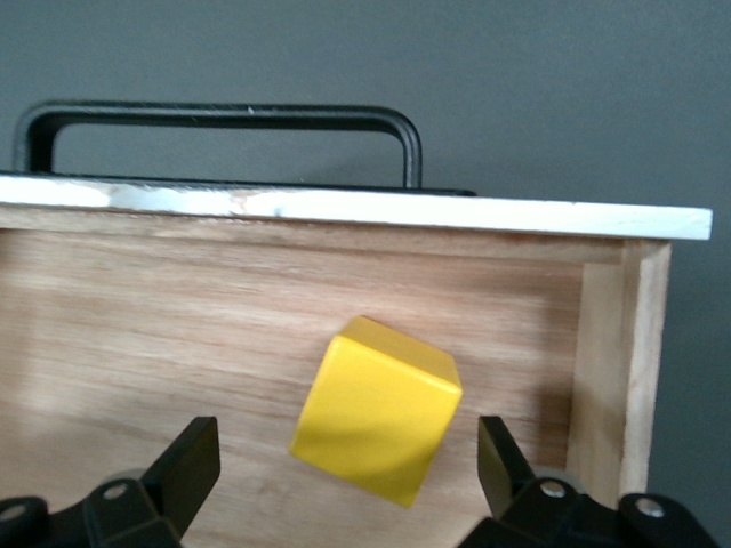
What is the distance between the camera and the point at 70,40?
1.034 ft

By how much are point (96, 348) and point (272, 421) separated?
9.4 centimetres

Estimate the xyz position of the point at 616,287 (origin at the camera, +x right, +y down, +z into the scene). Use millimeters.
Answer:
(89, 4, 158)

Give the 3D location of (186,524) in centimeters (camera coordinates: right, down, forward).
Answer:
(-5.2, 7.1, 12.6)

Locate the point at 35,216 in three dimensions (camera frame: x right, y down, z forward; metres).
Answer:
(-0.130, -0.023, 0.171)

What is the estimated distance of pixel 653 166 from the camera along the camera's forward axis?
0.285 meters

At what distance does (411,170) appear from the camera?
0.165m

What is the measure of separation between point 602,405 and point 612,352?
0.071ft

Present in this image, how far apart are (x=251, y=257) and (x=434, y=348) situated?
93 mm

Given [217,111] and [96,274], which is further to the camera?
[96,274]

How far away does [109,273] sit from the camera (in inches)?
8.34

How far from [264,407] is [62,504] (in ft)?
0.395

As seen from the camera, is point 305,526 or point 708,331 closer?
point 305,526

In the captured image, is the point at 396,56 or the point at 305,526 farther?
the point at 396,56

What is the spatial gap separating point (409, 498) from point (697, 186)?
0.273 meters

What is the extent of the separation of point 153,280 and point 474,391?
159 millimetres

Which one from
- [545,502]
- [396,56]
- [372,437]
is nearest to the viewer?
[545,502]

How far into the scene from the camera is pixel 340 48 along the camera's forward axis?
0.296m

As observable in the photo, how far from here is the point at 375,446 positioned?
0.158m

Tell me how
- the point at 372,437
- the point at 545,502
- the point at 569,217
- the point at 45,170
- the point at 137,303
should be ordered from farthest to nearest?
the point at 137,303, the point at 45,170, the point at 372,437, the point at 569,217, the point at 545,502

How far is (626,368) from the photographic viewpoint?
145 millimetres

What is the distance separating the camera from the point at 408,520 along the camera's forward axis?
208 mm

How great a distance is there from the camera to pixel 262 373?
0.682ft
